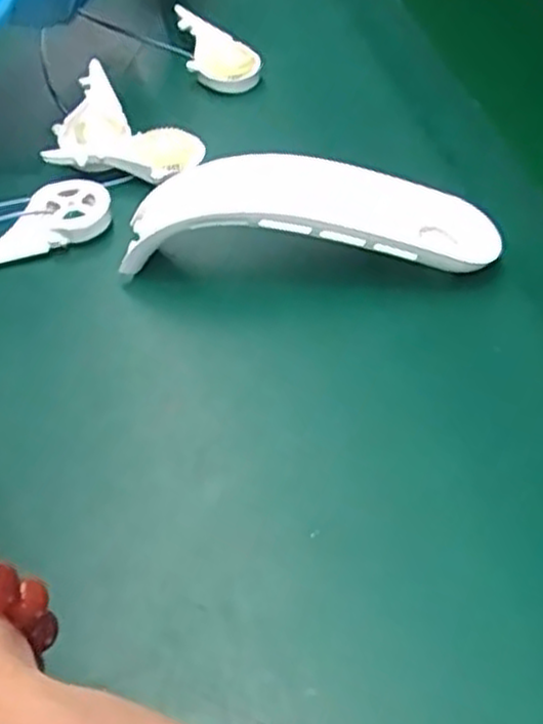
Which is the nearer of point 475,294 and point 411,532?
point 411,532

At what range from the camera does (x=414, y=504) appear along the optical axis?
335 mm

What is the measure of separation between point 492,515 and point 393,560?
0.147 feet

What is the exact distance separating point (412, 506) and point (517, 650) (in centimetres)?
6.5

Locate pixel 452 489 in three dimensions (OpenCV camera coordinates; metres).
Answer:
(0.076, 0.053, 0.337)

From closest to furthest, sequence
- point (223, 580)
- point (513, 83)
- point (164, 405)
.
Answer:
1. point (223, 580)
2. point (164, 405)
3. point (513, 83)

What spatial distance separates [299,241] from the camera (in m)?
0.401

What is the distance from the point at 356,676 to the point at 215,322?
185mm

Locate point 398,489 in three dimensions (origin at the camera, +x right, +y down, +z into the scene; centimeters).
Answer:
(5.3, 5.3, 34.0)

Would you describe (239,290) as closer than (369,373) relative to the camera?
No

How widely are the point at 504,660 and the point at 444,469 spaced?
0.078 metres

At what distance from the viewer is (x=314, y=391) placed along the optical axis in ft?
1.231

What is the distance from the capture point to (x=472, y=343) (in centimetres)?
38.2

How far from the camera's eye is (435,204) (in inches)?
16.74

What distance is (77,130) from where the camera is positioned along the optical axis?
0.483 m

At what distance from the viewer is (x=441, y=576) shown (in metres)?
0.318

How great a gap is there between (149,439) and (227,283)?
0.342 feet

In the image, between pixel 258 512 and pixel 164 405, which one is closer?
pixel 258 512

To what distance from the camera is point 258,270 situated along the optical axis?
41.6 cm

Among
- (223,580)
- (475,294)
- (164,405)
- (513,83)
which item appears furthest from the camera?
(513,83)

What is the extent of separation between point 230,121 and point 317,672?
13.68 inches

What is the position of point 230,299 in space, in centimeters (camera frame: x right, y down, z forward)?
(-2.2, -3.3, 41.6)

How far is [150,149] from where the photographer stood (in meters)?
0.476
